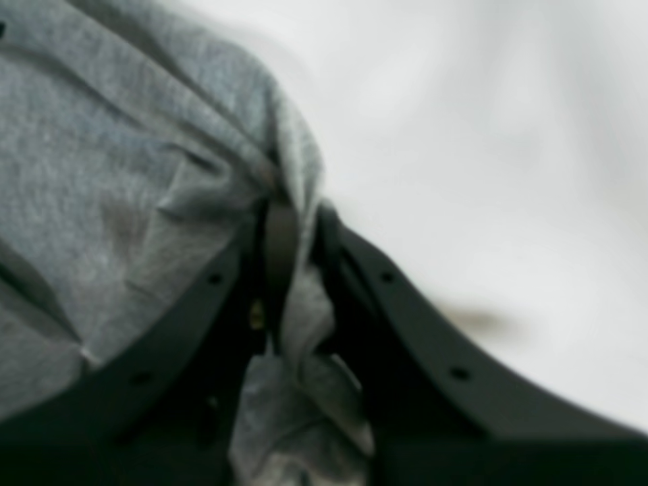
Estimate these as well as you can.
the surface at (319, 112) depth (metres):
0.12
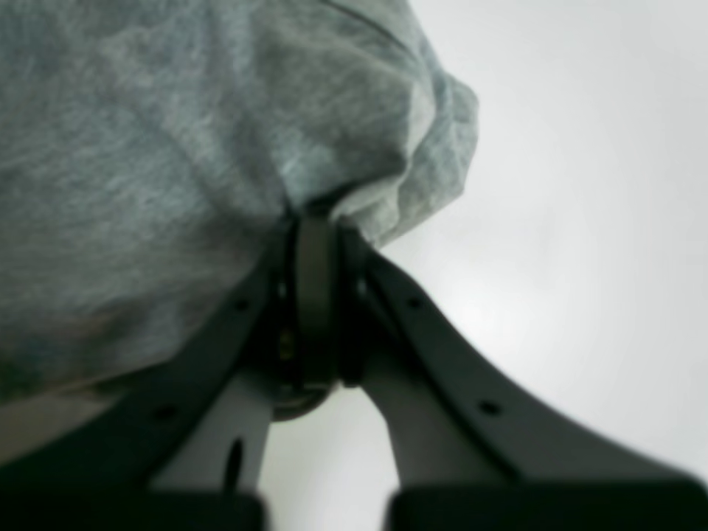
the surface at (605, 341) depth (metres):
0.23
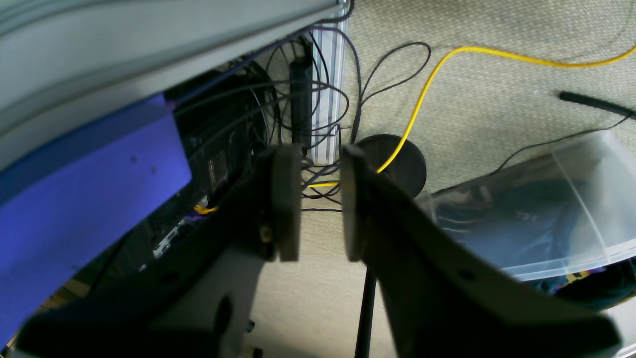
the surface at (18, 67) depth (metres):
0.09
